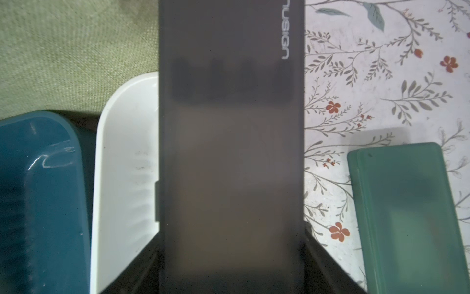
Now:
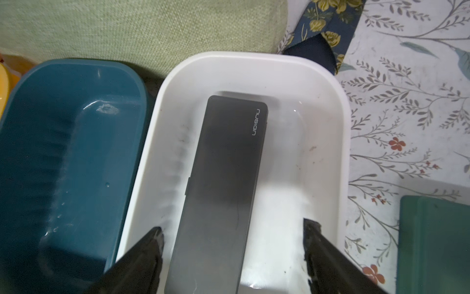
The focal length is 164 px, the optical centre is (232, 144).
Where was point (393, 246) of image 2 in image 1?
[349, 199]
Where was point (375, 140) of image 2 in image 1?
[314, 110]
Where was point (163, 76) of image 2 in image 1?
[94, 113]
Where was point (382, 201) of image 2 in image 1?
[332, 163]
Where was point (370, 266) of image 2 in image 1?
[335, 224]
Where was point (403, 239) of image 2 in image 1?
[355, 191]
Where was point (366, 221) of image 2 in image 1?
[323, 185]
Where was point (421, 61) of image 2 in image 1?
[336, 23]
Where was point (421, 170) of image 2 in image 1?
[358, 125]
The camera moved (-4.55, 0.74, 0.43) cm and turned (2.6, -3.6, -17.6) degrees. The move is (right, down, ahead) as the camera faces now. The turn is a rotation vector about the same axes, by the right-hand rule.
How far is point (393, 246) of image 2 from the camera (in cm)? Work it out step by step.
Same point in image 1: (349, 199)
Lens distortion: small, but non-square pixels can throw off triangulation
Depth by eye ≈ 16.2 cm
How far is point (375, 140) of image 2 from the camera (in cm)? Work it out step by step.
Same point in image 1: (314, 110)
Lens distortion: small
With the camera's turn undone = (314, 110) rotated by (-2.6, 3.6, 17.6) degrees = (332, 145)
Shift in x = 332 − 375 = -43 px
Pixels from centre = 332 − 232 = 100 px
Depth = (focal length × move right − pixels from centre × move ahead) / shift = (164 × (-4.55) − 100 × 0.43) / (-43) = (-746.2 − 43) / (-43) = -789.2 / (-43) = 18.4 cm
